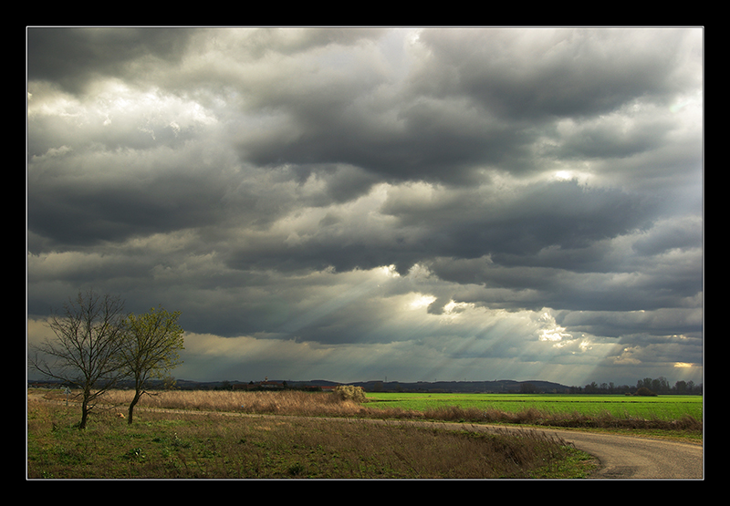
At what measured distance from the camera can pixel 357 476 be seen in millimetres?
19922

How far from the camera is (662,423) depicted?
33188 mm

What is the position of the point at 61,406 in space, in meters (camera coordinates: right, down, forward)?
(-30.99, 15.66, 43.69)

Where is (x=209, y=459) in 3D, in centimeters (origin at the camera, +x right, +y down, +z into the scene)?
(-772, 1027, 2122)

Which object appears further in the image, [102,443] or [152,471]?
[102,443]

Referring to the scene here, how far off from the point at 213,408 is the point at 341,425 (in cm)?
2561

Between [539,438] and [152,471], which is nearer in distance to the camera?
[152,471]

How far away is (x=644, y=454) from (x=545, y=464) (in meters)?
4.90

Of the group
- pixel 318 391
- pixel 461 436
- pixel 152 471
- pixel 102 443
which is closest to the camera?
pixel 152 471

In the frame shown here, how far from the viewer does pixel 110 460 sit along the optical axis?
20.3 metres

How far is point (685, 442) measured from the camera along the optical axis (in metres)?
25.6

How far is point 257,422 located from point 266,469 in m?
20.8

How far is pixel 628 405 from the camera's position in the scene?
212ft

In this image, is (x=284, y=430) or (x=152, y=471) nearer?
(x=152, y=471)

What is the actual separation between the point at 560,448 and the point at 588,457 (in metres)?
3.17

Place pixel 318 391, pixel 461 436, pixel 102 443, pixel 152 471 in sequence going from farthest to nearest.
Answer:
pixel 318 391 → pixel 461 436 → pixel 102 443 → pixel 152 471

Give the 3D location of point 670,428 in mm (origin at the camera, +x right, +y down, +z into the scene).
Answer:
(22823, 13168, 31984)

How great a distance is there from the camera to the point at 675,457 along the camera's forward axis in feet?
66.6

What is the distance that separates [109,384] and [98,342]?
311 centimetres

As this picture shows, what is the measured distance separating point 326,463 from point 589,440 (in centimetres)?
1739

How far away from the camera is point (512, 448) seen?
82.9 ft

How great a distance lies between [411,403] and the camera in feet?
244

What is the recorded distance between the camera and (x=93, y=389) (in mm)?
28094
